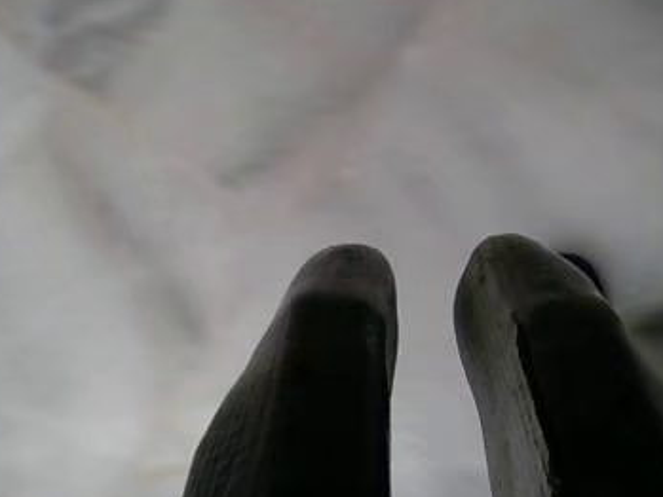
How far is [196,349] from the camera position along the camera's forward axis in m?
0.700

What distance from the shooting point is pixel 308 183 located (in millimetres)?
648

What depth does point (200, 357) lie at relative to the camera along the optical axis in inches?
27.55

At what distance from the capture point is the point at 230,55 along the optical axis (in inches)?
26.69

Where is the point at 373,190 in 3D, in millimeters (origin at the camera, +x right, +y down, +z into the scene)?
(35, -47, 629)

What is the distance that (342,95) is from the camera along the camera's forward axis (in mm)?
639

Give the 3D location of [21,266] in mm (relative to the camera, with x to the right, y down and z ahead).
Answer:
(-296, 17, 760)

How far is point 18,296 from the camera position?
764 mm

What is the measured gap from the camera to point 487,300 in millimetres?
82

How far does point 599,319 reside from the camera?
72 millimetres

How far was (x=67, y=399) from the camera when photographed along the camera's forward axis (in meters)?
0.757
